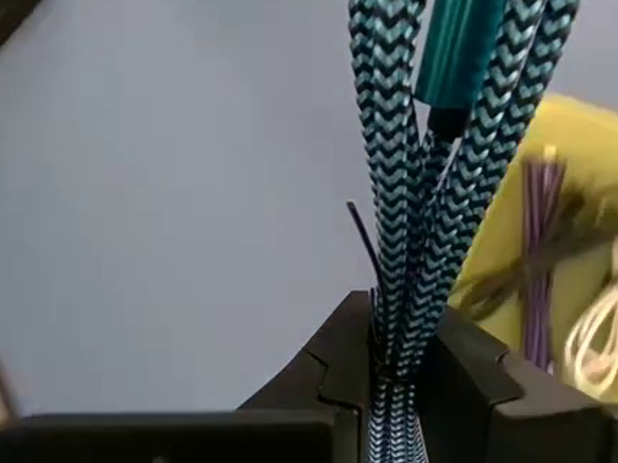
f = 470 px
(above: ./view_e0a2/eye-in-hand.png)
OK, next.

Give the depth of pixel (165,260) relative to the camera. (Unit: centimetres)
Approximately 39.4 centimeters

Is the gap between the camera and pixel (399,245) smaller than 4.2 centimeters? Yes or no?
No

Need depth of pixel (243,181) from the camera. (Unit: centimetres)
Approximately 37.3 centimeters

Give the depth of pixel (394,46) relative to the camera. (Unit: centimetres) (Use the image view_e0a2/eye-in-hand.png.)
Approximately 6.1 centimeters

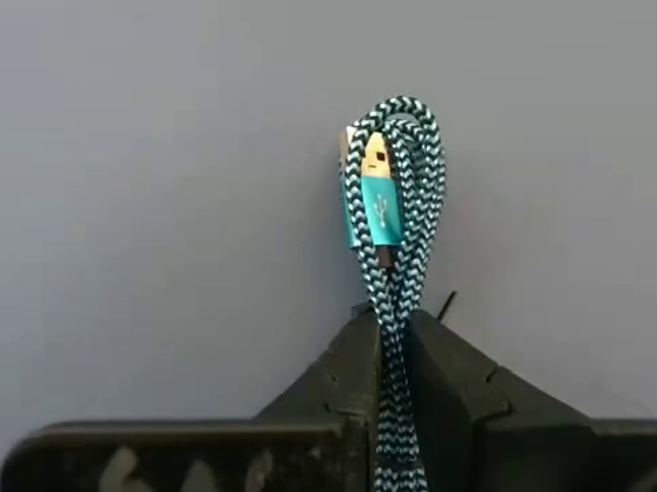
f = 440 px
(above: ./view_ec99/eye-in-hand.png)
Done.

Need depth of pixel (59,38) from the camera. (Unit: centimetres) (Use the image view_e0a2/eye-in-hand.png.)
Approximately 47.9 centimeters

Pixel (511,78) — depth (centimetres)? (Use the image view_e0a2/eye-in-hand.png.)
Approximately 6.0 centimeters

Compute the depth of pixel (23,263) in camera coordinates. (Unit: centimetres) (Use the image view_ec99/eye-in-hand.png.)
Approximately 9.4 centimeters

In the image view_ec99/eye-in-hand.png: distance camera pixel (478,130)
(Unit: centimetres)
Approximately 11.3 centimeters

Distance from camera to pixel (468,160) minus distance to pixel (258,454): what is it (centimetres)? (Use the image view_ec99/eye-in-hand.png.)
Approximately 7.7 centimeters

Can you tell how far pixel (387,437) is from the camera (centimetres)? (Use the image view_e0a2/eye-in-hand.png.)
Approximately 8.8 centimeters

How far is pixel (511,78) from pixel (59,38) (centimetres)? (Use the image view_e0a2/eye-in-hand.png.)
Approximately 52.5 centimeters

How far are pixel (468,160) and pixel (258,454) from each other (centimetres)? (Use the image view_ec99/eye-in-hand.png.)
Approximately 9.5 centimeters

